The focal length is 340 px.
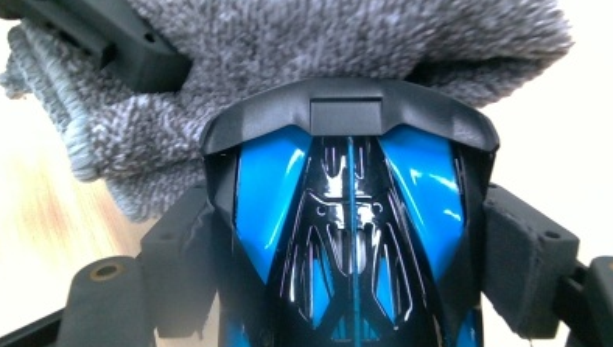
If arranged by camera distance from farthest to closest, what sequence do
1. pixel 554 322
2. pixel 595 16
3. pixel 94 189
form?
pixel 595 16
pixel 94 189
pixel 554 322

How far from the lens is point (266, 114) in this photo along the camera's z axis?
0.250ft

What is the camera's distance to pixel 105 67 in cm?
9.2

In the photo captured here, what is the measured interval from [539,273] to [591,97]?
0.221 meters

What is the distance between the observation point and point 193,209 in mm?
74

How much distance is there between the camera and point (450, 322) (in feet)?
0.231

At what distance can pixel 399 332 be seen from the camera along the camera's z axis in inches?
2.90

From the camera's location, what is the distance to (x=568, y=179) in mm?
187

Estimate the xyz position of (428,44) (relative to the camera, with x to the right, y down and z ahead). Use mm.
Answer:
(30, -32, 83)

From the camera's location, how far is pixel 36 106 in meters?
0.248

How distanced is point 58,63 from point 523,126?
0.764ft

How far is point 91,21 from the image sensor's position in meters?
0.087

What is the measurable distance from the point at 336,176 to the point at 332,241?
1.5 cm

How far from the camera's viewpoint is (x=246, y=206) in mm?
75

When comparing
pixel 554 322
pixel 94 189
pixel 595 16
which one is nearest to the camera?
pixel 554 322

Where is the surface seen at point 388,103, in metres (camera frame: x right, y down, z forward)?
(0.018, -0.015, 0.073)

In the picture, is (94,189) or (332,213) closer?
(332,213)

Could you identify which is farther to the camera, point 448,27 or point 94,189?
point 94,189

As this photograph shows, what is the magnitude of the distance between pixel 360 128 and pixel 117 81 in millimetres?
69

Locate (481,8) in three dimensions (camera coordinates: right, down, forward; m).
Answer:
(0.040, -0.038, 0.076)

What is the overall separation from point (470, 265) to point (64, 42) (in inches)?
4.49

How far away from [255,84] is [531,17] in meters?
0.066
